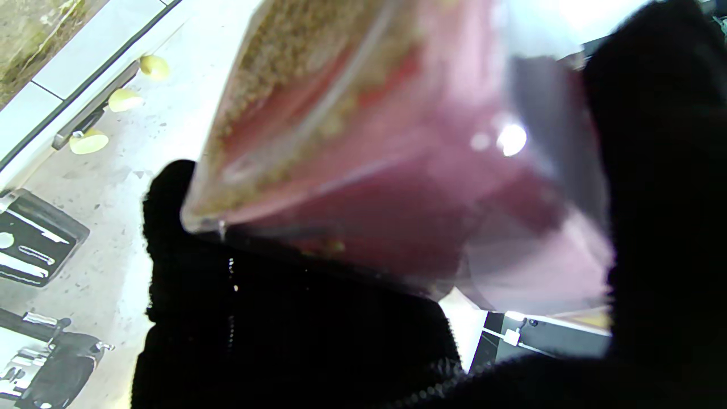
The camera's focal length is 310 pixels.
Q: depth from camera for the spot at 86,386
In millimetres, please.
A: Looking through the camera, the spot at 86,386 is about 435mm away.
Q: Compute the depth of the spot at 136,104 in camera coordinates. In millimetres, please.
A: The spot at 136,104 appears at a camera distance of 493mm.
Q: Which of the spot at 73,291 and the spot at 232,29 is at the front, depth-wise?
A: Between the spot at 73,291 and the spot at 232,29, the one closer to the camera is the spot at 73,291.
